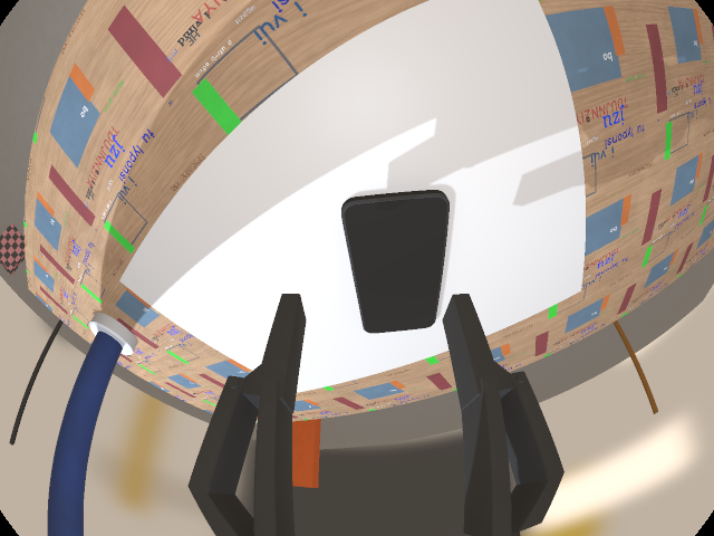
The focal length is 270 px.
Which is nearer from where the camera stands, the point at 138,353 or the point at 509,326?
the point at 509,326

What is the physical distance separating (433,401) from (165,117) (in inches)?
112.76

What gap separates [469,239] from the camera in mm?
191

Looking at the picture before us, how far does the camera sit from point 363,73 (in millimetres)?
115

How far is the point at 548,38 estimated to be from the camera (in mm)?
86

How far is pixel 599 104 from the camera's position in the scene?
107 millimetres

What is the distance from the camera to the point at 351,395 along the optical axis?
1.346ft

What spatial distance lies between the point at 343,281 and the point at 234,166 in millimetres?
123

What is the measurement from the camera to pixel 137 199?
0.16 meters

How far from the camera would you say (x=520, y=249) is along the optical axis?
0.20 meters

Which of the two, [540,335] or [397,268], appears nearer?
[397,268]

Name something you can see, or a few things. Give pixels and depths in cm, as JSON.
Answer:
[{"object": "phone", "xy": [397, 257], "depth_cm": 19.2}]

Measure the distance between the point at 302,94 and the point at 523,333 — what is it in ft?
1.14

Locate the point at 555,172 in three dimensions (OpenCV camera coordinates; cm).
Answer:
(14.2, -6.9, 14.8)

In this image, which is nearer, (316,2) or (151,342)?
(316,2)

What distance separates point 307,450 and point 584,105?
2.76 m

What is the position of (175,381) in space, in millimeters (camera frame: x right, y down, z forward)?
(-365, 228, 422)

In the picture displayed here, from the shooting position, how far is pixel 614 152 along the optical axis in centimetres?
12.9
